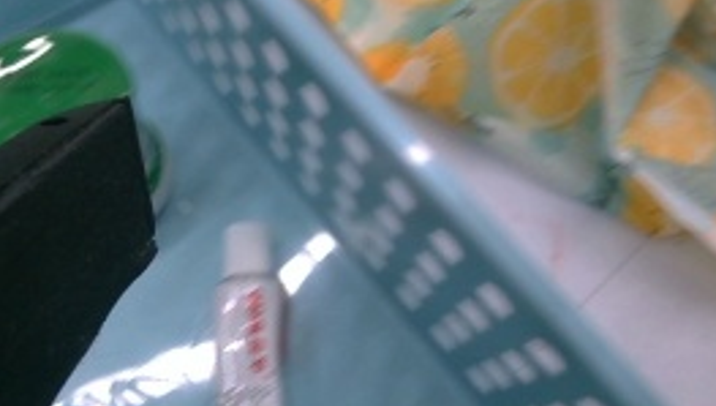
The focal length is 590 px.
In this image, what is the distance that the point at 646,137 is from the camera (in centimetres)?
21.4

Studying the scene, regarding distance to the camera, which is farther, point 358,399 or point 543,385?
point 358,399

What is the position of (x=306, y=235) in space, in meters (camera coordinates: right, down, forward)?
(-0.016, 0.010, 0.196)

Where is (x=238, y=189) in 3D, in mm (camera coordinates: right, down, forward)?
(-39, -5, 200)

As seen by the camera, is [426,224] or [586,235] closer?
[426,224]

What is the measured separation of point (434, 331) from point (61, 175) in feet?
0.393

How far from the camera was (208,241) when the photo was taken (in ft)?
0.636

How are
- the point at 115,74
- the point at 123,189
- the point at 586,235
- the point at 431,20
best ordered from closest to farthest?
the point at 123,189 → the point at 115,74 → the point at 586,235 → the point at 431,20

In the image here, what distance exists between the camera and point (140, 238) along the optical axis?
8.3cm

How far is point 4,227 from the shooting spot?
0.062 meters

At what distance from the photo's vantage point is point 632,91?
0.556ft

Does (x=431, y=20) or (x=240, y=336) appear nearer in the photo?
(x=240, y=336)

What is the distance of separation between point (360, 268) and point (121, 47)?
0.389ft

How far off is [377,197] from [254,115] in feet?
0.200

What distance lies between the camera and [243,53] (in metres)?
0.157

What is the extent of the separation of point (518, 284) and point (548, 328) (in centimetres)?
1.0

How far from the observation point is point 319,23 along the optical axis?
22.4 centimetres

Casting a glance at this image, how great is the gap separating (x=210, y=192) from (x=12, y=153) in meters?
0.130

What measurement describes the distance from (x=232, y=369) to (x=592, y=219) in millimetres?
129

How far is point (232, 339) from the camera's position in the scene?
163mm

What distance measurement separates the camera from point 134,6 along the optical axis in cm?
22.2

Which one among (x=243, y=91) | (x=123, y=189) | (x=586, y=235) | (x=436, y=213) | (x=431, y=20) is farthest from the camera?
(x=431, y=20)

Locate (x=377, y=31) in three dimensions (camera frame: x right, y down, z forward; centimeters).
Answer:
(0.7, -6.4, 21.8)
